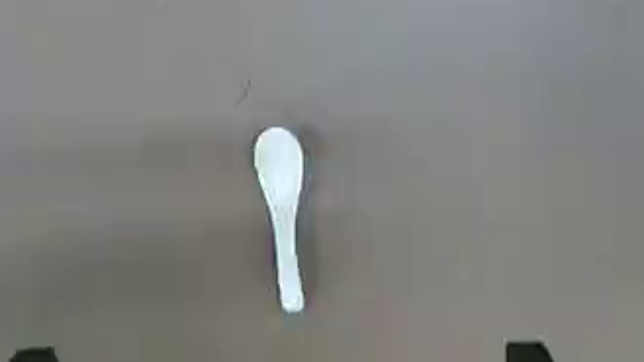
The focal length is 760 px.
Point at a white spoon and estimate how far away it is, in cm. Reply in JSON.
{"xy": [278, 153], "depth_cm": 57.2}
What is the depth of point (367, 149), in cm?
58.8
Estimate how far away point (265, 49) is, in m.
0.58
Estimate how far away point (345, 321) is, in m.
0.59
